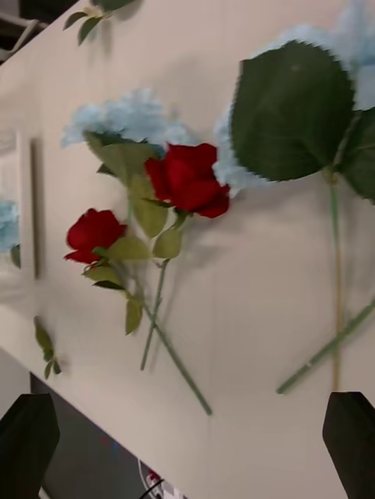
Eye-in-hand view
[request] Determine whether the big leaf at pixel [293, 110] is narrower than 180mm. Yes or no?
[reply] yes
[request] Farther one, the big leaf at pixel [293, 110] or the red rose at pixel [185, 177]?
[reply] The red rose is deeper.
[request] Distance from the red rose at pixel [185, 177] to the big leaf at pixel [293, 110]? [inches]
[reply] ~4.4in
